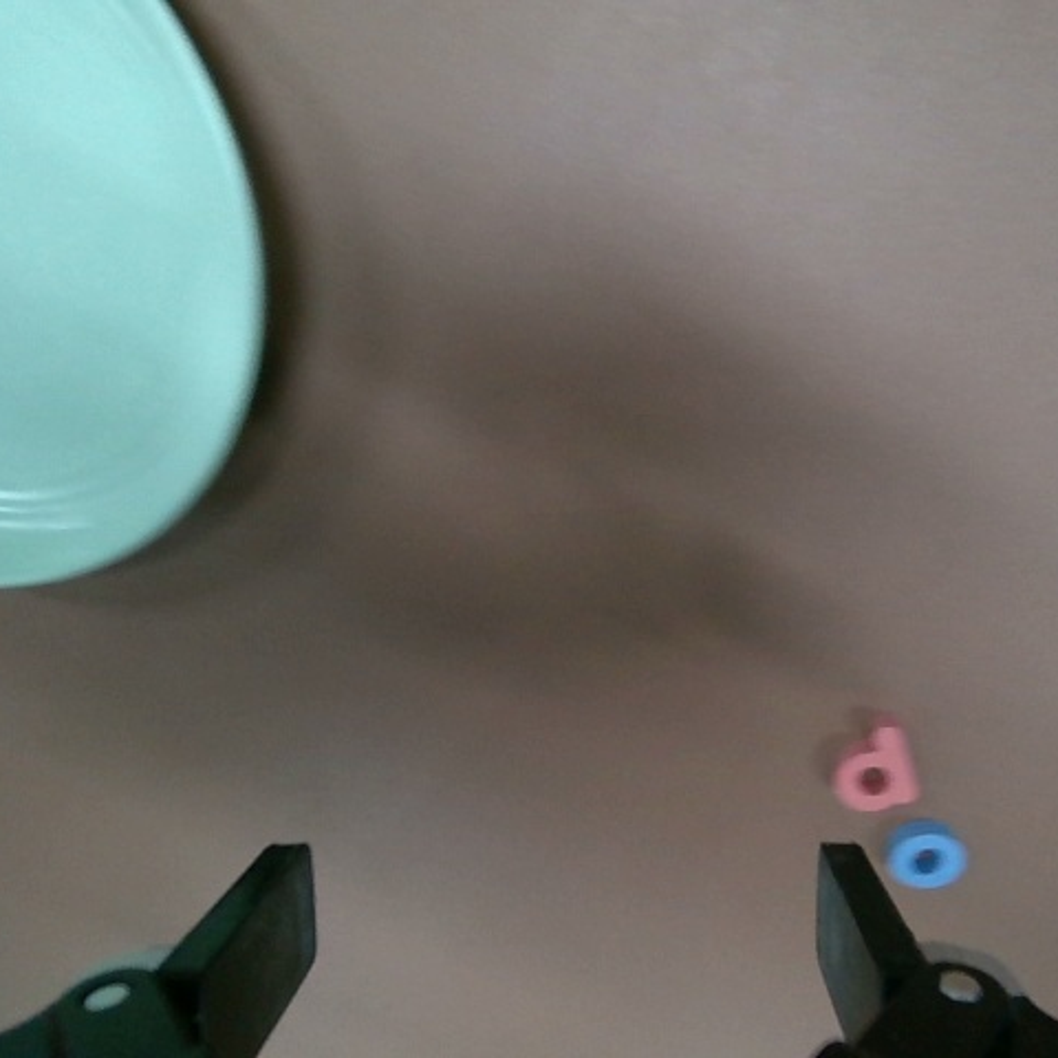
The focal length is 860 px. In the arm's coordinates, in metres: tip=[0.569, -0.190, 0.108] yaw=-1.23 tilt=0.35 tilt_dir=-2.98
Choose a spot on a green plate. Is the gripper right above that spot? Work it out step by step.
Green plate: pixel (89, 243)
Where the gripper would land: (609, 587)
Offset right in the picture ≈ -0.136 m
Offset up in the picture ≈ 0.105 m
Picture right, in the arm's axes = (cos(yaw), sin(yaw)) = (cos(-1.23), sin(-1.23)) = (0.334, -0.942)
Picture up, in the arm's axes = (-sin(yaw), cos(yaw)) = (0.942, 0.334)
Move = offset right * picture right + offset up * picture up = -0.136 * (0.334, -0.942) + 0.105 * (0.942, 0.334) = (0.053, 0.163) m
New position = tip + move = (0.569, -0.190) + (0.053, 0.163) = (0.622, -0.027) m
Length of the move = sqrt(0.053^2 + 0.163^2) = 0.171 m
Lined up (within 0.02 m)? 0.171 >= 0.02, so no
